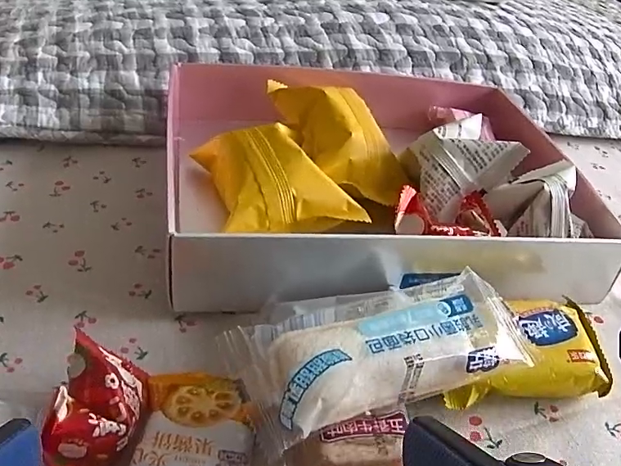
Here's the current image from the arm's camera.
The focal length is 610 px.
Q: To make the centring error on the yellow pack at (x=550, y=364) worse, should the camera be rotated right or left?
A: left
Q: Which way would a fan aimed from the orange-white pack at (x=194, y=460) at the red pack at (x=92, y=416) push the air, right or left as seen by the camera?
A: left
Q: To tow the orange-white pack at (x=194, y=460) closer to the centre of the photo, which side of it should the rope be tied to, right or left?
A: right
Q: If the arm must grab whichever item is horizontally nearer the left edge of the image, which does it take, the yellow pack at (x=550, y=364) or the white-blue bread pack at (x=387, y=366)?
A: the white-blue bread pack
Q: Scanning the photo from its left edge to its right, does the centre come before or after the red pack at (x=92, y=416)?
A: after
